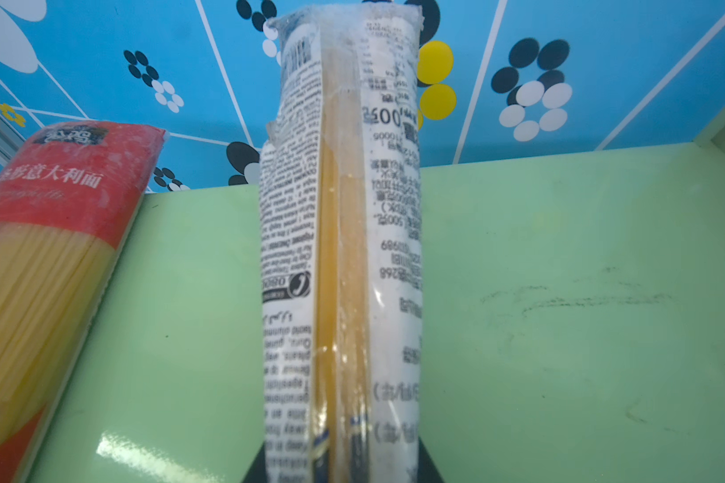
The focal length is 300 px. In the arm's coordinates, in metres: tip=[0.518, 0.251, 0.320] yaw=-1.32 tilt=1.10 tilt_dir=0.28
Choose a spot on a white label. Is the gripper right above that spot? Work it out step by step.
White label: pixel (388, 45)
Going straight down, the gripper lands at: (330, 429)
Offset right in the picture ≈ 0.022 m
Offset up in the picture ≈ 0.101 m
Picture right, in the arm's axes = (cos(yaw), sin(yaw)) = (cos(-1.32), sin(-1.32)) = (0.248, -0.969)
Picture up, in the arm's axes = (-sin(yaw), cos(yaw)) = (0.969, 0.248)
Move = offset right × picture right + offset up × picture up = 0.022 × (0.248, -0.969) + 0.101 × (0.969, 0.248) = (0.103, 0.004) m
New position = tip + move = (0.518, 0.251) + (0.103, 0.004) = (0.621, 0.255) m
Distance to move = √(0.103² + 0.004²) = 0.103 m
Lined up (within 0.02 m)? 0.103 ≥ 0.02, so no
